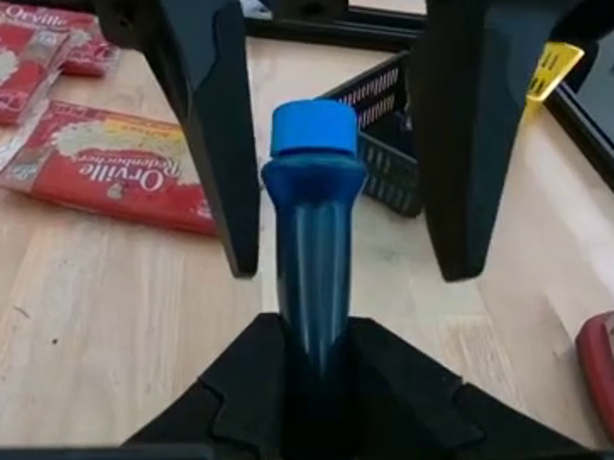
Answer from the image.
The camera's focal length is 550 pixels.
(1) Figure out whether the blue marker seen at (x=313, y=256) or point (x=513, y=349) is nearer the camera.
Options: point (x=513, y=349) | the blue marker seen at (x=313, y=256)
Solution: the blue marker seen at (x=313, y=256)
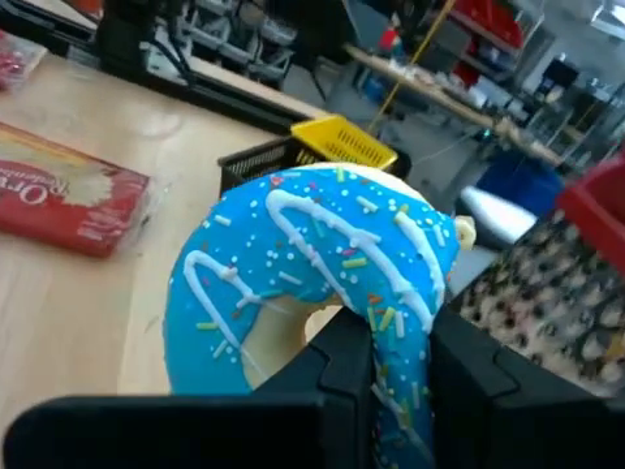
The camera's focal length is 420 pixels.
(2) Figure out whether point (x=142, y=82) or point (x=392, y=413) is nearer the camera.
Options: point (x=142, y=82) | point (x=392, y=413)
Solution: point (x=392, y=413)
